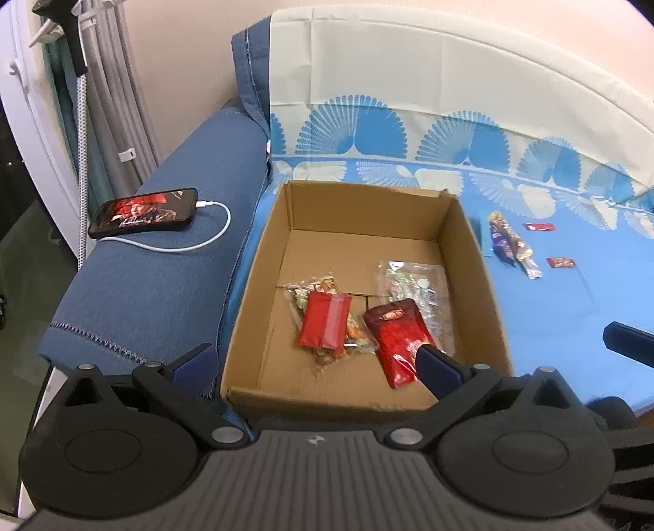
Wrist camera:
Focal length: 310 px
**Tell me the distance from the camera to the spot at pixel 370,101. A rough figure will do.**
Roughly 62cm

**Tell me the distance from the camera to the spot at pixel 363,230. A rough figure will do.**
Roughly 52cm

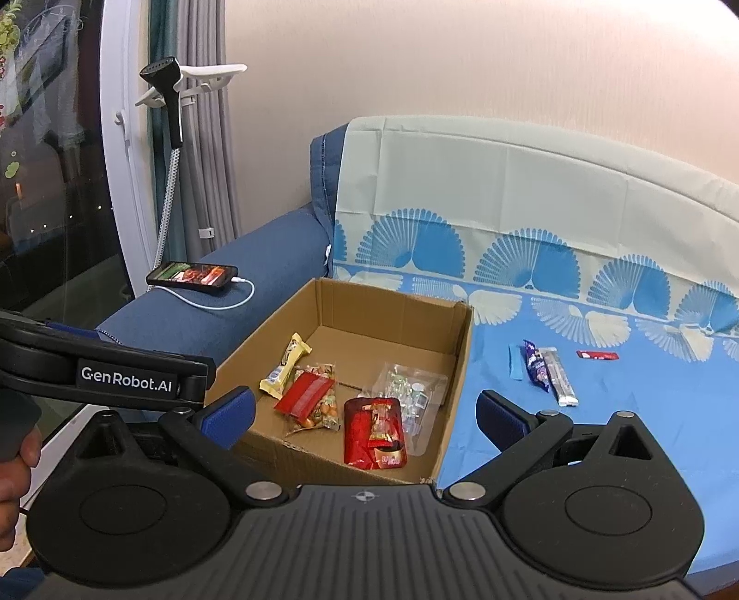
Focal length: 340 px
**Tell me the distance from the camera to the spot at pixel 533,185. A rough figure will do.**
Roughly 70cm

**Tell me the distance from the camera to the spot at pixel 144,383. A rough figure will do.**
Roughly 12cm

